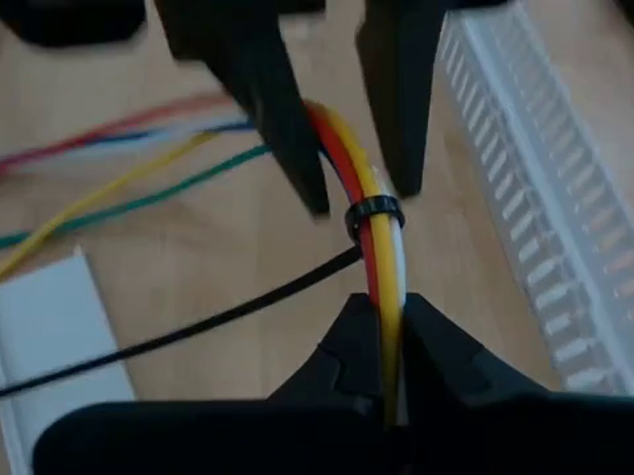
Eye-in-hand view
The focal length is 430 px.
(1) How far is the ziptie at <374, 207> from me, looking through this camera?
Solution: approximately 10.3 centimeters
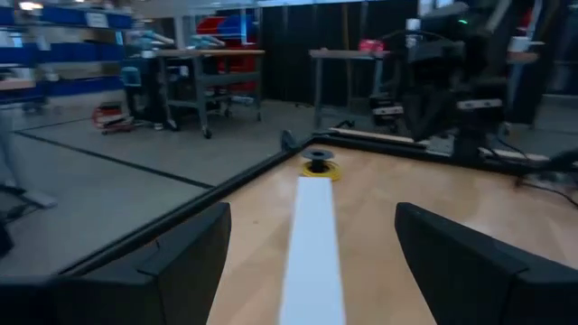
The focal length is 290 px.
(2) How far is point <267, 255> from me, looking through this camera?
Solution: approximately 34.0 centimeters
